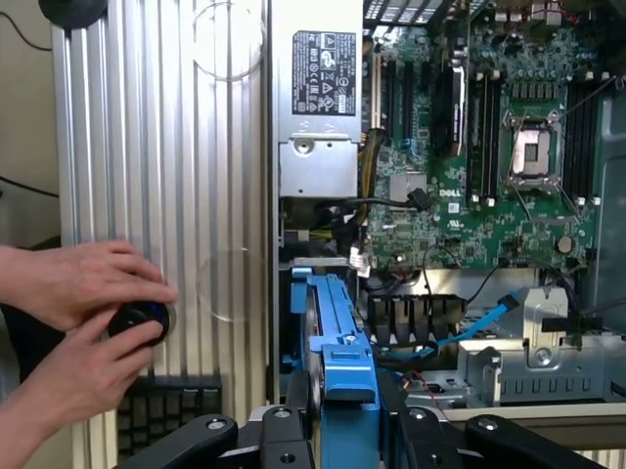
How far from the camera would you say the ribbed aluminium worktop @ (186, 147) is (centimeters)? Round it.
Around 46 centimeters.
